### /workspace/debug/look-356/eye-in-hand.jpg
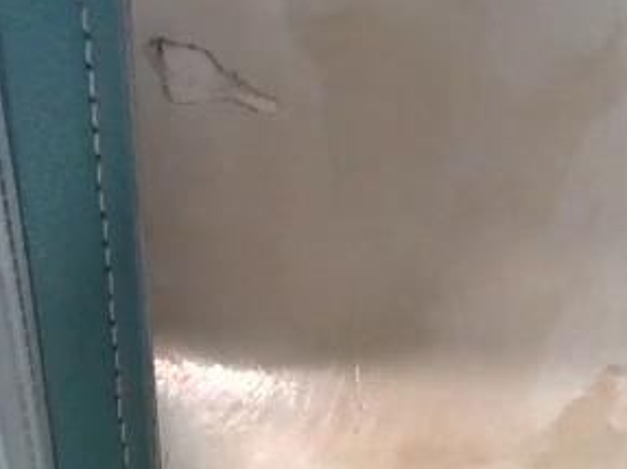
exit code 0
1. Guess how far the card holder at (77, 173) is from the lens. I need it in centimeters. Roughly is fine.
10 cm
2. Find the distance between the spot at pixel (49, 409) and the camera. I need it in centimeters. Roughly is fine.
11 cm
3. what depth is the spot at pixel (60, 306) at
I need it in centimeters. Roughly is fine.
10 cm
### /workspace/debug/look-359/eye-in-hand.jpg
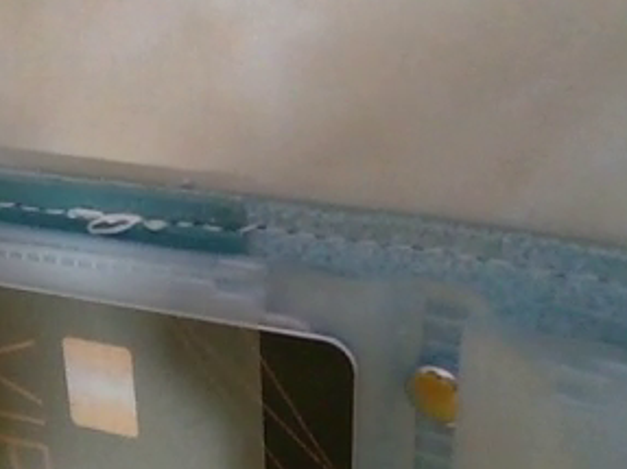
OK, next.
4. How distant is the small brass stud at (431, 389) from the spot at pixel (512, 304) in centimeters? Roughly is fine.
1 cm
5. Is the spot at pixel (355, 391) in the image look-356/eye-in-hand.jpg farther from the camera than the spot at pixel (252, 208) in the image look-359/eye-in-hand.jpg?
Yes
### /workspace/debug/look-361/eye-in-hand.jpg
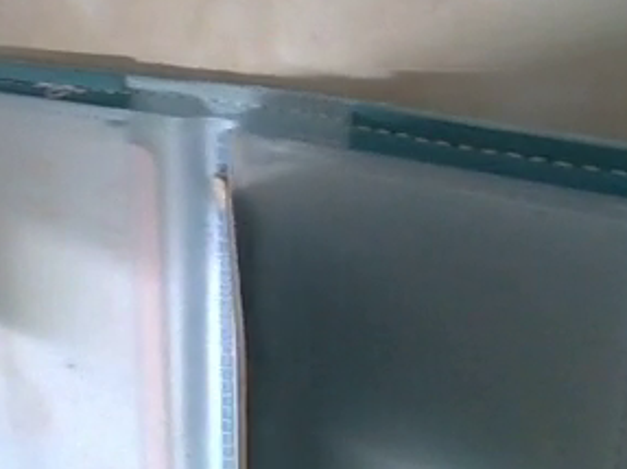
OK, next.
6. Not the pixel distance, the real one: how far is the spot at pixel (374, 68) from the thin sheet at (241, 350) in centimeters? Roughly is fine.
4 cm
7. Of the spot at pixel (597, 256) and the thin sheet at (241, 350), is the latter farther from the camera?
Yes
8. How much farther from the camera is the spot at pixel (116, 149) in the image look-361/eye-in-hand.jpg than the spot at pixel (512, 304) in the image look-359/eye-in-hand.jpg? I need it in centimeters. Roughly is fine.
6 cm
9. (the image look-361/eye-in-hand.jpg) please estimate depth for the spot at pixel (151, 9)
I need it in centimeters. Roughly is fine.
13 cm
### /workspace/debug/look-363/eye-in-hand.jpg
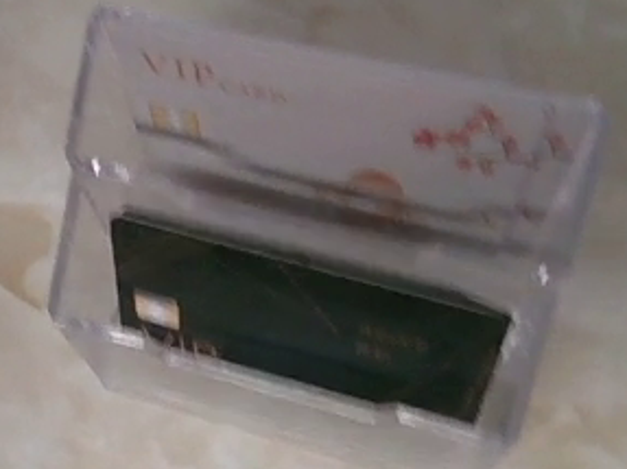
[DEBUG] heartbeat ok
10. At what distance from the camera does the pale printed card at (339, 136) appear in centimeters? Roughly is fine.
18 cm
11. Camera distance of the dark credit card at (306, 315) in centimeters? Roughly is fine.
19 cm
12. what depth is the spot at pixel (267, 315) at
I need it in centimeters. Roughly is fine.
19 cm
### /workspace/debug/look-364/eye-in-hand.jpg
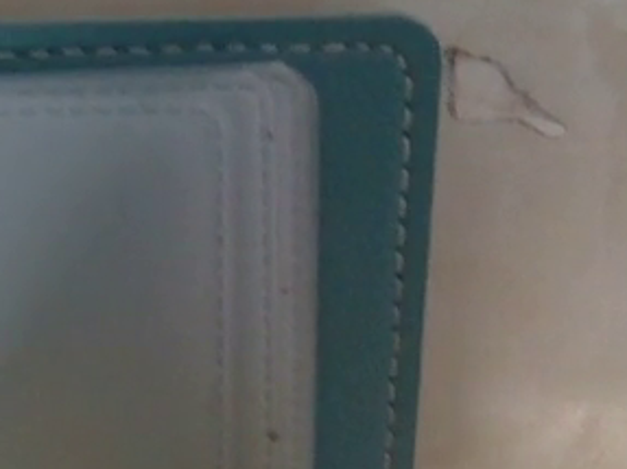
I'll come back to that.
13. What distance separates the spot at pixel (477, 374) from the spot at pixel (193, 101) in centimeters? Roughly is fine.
5 cm
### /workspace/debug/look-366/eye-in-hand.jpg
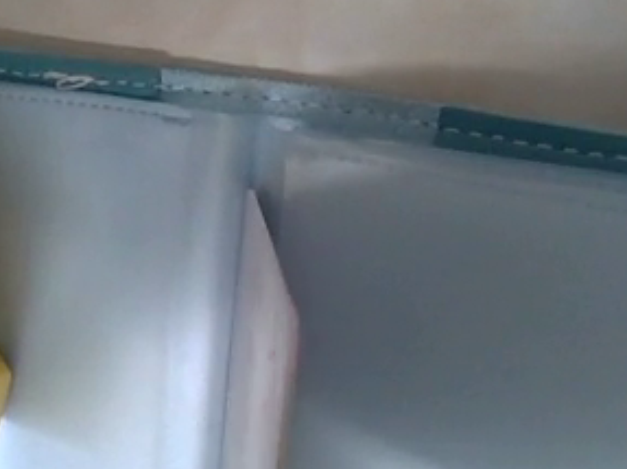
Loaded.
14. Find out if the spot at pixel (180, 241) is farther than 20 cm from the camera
No
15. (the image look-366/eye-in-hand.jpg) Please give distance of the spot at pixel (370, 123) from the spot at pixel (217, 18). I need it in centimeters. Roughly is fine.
3 cm
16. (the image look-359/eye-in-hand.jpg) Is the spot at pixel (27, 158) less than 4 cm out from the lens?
No
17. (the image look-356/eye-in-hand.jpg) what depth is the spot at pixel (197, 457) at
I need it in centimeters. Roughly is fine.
12 cm
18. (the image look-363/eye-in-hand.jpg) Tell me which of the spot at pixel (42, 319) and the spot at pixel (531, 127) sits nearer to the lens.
The spot at pixel (531, 127)
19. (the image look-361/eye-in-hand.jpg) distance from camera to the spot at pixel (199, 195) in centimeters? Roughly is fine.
13 cm
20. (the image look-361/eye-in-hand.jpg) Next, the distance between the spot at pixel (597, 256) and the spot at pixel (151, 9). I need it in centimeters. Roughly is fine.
7 cm
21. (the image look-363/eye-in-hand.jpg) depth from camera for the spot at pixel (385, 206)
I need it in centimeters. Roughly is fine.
20 cm
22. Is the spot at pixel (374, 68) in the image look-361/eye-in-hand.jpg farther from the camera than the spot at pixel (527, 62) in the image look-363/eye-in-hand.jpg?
No
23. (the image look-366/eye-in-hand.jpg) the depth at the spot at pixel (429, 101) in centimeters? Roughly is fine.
12 cm
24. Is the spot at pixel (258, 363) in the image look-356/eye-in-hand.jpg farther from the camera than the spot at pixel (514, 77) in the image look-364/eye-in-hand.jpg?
Yes
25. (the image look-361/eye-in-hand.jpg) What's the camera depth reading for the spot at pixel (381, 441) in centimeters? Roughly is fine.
13 cm
